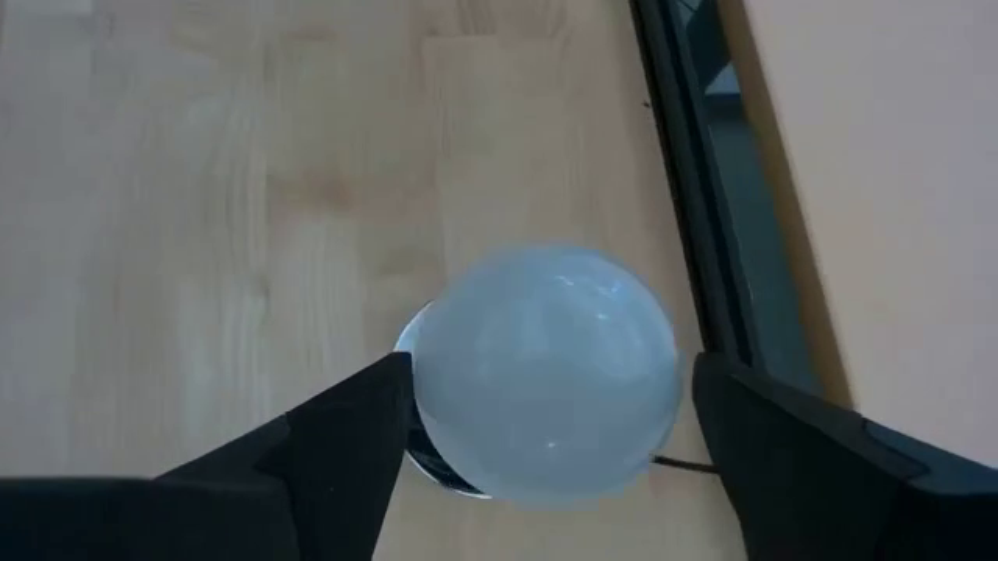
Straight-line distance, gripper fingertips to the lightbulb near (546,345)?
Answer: 0.6 centimeters
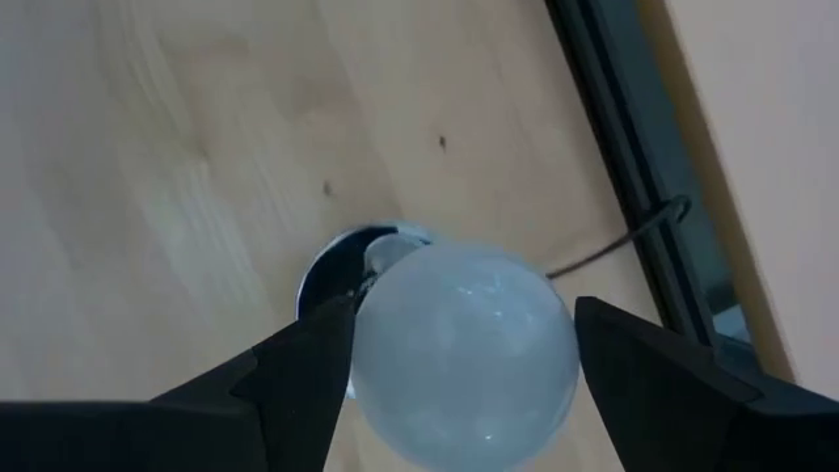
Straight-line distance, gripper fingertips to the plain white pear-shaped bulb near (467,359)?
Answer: 1.5 centimeters
